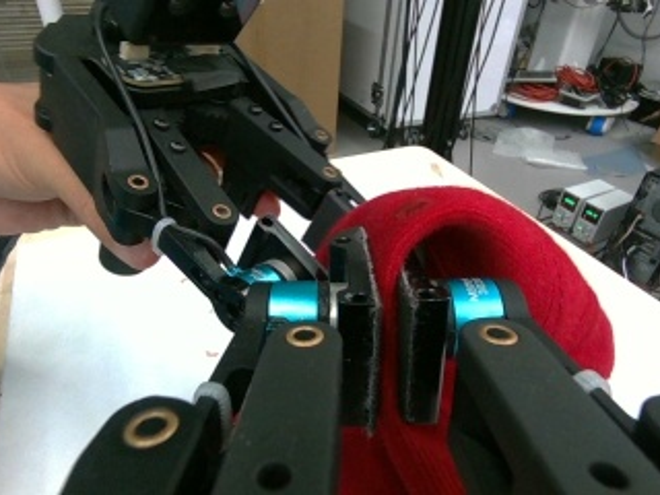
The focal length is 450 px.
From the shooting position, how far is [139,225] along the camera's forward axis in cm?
12.6

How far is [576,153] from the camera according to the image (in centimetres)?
233.9

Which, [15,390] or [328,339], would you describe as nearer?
[328,339]

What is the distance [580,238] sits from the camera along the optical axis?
65.42 inches

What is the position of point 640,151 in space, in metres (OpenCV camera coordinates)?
(1.666, -0.515, 2.404)

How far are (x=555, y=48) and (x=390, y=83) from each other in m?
1.40

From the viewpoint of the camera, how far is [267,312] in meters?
0.08

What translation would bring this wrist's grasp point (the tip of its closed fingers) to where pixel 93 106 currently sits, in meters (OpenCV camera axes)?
(-0.076, -0.047, 0.015)

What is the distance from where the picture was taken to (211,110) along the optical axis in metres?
0.16

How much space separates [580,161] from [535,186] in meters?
0.44

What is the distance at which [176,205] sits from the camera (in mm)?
129

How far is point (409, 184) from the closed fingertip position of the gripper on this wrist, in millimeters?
510

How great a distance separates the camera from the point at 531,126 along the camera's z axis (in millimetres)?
2618

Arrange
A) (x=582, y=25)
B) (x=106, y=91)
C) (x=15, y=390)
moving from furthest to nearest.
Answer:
1. (x=582, y=25)
2. (x=15, y=390)
3. (x=106, y=91)

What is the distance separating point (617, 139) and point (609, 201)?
1.16 m

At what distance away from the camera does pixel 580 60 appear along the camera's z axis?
279.8 cm

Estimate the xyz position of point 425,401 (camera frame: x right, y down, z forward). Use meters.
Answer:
(0.018, 0.030, 0.086)

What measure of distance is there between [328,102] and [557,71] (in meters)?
1.60

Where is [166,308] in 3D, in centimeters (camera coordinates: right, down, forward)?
(-14.4, 5.4, 39.2)

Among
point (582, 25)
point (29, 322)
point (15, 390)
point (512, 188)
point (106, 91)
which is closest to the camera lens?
point (106, 91)

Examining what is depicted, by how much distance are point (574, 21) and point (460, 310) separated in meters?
3.17

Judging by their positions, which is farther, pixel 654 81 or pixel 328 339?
pixel 654 81

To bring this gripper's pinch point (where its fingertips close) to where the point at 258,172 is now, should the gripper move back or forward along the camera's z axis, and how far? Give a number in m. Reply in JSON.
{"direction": "forward", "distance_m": 0.061}

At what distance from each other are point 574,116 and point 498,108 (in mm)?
676

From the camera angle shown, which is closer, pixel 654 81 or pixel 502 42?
pixel 502 42

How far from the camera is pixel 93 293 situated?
1.325ft

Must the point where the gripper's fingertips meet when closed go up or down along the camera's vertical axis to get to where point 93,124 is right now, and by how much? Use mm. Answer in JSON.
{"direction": "up", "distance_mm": 42}
